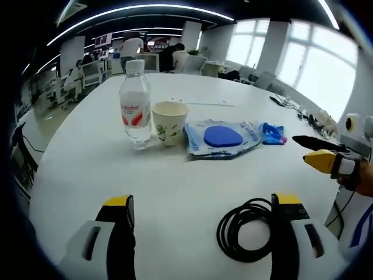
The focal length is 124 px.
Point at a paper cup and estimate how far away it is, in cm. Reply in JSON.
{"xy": [168, 121], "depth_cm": 21.7}
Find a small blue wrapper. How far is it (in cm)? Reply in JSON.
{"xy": [273, 133], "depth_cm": 38.2}
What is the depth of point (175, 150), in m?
0.261
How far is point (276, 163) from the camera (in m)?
0.285
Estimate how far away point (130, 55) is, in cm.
161.8
